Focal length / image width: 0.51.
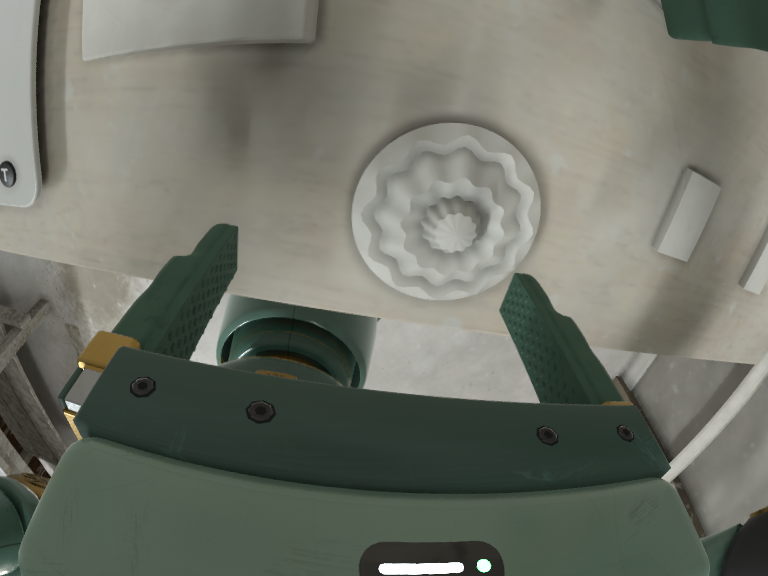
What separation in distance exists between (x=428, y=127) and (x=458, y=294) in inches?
3.86

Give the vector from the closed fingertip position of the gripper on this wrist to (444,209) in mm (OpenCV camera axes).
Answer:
(32, -31, 33)

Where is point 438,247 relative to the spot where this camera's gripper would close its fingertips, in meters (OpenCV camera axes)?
(0.030, -0.014, 0.043)

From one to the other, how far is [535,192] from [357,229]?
9.7 centimetres

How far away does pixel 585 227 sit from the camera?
21.4 centimetres

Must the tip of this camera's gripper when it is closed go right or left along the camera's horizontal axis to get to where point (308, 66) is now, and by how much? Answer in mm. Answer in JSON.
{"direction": "left", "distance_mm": 34}

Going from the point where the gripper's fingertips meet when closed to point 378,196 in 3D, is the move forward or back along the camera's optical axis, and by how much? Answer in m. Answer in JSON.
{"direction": "forward", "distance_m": 0.039}

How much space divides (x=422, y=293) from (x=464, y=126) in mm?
97

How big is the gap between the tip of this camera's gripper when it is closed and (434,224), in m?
0.05

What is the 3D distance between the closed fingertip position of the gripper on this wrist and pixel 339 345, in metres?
0.59

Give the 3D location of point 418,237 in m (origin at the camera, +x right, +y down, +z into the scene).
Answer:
(0.018, -0.026, 0.200)

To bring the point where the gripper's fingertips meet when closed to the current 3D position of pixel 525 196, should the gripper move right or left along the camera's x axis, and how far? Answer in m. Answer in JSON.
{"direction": "right", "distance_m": 0.077}

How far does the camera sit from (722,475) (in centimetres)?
89.1

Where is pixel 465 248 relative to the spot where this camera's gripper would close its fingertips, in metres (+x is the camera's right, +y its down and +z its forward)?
(0.046, -0.014, 0.052)

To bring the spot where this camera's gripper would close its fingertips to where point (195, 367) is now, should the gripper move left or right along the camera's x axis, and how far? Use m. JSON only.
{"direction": "left", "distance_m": 0.030}

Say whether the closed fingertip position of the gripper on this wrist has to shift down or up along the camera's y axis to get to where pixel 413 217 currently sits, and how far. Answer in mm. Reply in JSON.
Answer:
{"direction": "up", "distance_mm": 28}

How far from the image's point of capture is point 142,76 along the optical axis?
0.16 m

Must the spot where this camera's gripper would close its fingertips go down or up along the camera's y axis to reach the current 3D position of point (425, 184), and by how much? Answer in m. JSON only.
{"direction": "up", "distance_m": 0.043}

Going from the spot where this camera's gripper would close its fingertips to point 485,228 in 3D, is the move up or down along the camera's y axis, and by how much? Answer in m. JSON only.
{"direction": "up", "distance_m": 0.024}

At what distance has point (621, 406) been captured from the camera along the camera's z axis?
0.07 m
